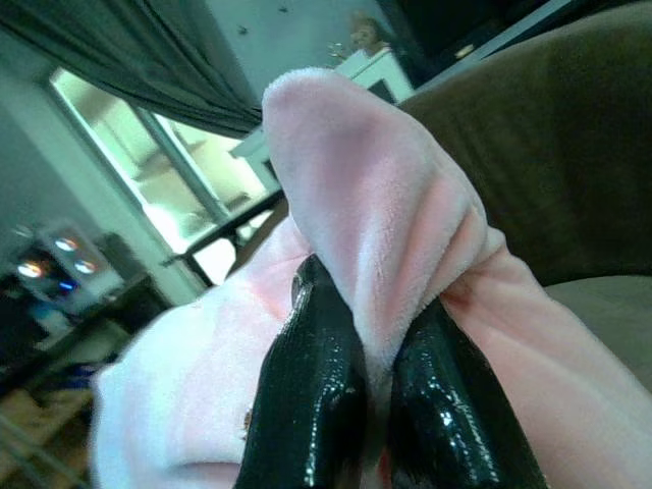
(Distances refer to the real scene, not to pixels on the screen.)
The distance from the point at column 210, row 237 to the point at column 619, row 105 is 88.4 cm.
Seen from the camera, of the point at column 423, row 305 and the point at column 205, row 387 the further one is the point at column 205, row 387.
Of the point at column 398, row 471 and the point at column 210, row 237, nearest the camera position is the point at column 398, row 471.
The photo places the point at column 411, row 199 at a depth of 6.9 cm.
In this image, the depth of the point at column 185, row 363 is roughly 12.3 cm.
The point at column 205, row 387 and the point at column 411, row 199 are 7.4 cm apart.
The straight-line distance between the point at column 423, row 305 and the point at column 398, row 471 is 2.6 cm.
